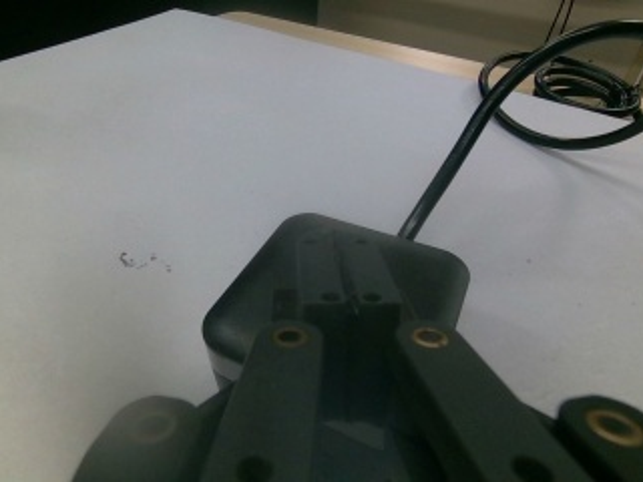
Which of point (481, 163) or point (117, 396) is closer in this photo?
point (117, 396)

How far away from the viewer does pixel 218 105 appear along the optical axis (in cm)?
33.2

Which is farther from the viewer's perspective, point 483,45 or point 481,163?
point 483,45

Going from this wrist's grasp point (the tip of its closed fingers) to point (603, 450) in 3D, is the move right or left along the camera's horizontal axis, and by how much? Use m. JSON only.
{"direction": "right", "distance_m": 0.032}

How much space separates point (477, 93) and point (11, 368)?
13.39 inches

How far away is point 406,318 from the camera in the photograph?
0.274 ft

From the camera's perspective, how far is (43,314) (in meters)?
0.183

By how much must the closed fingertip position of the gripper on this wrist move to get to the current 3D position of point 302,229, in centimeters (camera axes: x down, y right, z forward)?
(-1.0, -0.7, 1.1)

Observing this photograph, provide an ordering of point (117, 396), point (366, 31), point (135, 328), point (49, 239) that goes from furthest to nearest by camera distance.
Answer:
point (366, 31) > point (49, 239) > point (135, 328) > point (117, 396)

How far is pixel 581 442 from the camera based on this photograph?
5.5cm

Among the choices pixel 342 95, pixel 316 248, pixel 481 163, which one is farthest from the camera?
pixel 342 95

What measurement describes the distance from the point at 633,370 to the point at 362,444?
0.139 meters

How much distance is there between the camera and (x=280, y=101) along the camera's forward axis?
336 mm

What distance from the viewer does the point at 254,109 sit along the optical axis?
1.068 ft

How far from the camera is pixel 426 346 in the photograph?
0.070 m

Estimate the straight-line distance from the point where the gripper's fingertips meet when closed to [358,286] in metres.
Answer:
0.029

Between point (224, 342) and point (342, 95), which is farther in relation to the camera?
point (342, 95)

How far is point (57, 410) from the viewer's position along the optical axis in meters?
0.151

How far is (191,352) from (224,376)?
7.5 cm

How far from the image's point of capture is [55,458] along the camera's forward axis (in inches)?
5.47

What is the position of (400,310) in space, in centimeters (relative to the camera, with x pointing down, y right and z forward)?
(1.2, 1.4, 7.9)

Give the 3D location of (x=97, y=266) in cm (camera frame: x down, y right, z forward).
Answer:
(1.2, -10.9, 20.5)

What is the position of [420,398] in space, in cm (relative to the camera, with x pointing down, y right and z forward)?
(2.2, 1.4, 6.2)

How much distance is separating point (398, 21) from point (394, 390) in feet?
5.031

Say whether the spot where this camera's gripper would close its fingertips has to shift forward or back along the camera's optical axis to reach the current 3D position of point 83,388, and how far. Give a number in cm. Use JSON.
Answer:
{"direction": "forward", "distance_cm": 4.5}

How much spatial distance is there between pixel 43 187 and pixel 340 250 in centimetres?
23.2

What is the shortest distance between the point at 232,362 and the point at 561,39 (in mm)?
179
